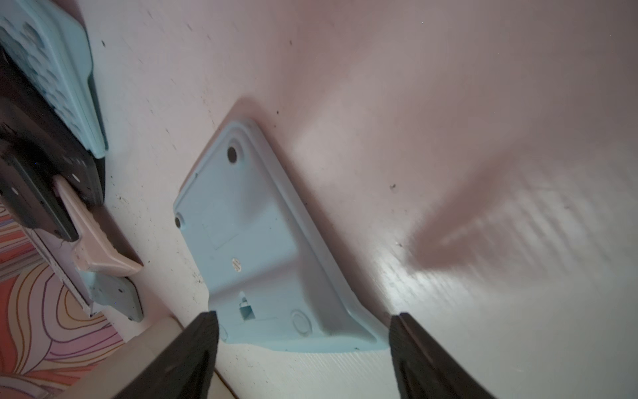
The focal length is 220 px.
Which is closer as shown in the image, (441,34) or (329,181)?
(441,34)

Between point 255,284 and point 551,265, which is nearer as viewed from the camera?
point 551,265

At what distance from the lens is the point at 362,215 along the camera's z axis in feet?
0.359

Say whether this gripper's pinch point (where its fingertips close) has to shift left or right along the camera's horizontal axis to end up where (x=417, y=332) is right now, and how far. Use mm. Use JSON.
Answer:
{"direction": "right", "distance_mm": 38}

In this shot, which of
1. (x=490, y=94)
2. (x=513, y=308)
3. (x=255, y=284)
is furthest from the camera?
(x=255, y=284)

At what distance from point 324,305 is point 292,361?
136 mm

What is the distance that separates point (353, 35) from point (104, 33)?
184 mm

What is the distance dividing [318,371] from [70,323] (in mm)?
905

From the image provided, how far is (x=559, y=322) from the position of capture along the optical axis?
3.36 inches

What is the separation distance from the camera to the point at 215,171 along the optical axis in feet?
0.428

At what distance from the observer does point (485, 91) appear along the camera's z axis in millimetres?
70

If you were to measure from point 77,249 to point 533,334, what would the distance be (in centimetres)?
44.6

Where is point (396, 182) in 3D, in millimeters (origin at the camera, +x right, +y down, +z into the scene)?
(38, -7, 95)

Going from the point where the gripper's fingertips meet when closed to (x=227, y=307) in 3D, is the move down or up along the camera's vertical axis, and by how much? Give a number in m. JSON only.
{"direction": "down", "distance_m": 0.019}

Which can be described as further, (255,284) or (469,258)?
(255,284)

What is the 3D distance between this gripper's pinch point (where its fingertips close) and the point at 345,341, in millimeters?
25

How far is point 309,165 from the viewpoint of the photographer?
113mm

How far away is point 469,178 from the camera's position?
81 mm

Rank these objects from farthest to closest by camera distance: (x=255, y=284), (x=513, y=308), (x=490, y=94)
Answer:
(x=255, y=284) → (x=513, y=308) → (x=490, y=94)

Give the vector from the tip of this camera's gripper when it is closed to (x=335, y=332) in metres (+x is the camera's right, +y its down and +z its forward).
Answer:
(0.012, 0.006, 0.006)

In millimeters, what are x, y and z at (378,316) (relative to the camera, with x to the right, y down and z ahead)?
(41, 64, 130)

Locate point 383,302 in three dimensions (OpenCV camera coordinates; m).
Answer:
(0.042, 0.054, 0.125)

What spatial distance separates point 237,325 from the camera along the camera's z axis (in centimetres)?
14.9

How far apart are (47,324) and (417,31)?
105.7cm

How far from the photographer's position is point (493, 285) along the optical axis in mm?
92

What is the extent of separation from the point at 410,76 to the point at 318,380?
0.219 meters

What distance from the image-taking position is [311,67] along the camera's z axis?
93 millimetres
